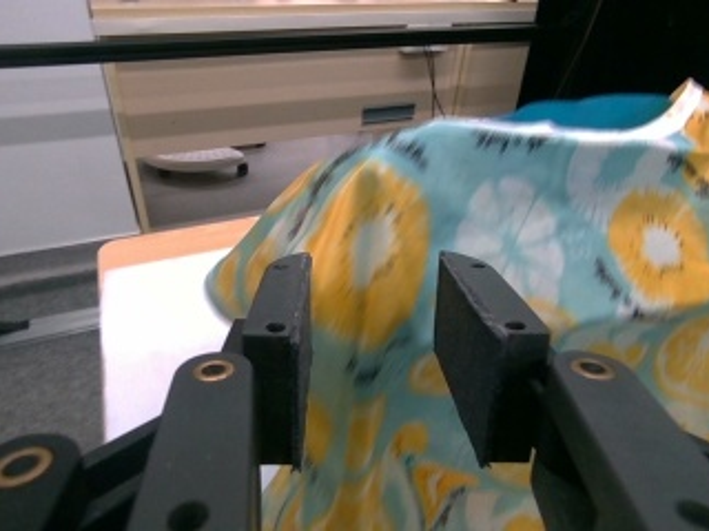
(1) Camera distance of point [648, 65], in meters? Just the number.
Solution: 1.361
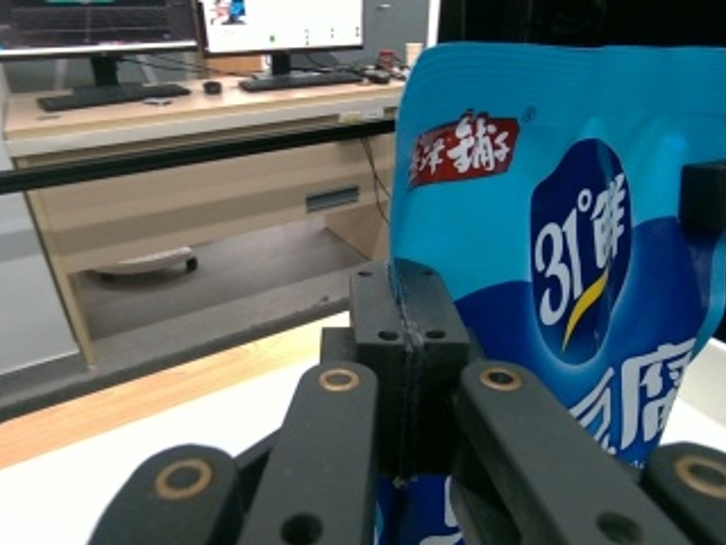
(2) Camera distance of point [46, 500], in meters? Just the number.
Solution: 0.415
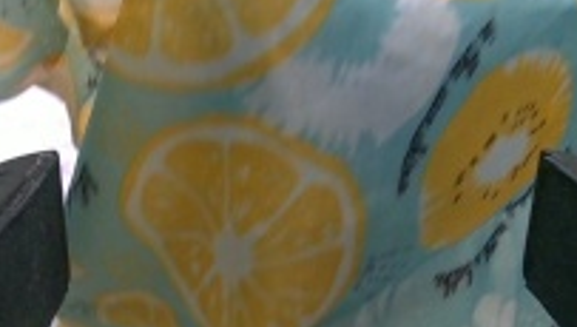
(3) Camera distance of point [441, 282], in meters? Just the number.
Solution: 0.139
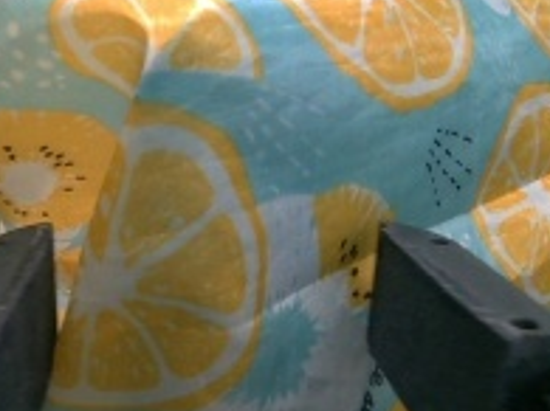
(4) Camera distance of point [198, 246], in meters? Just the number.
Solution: 0.106
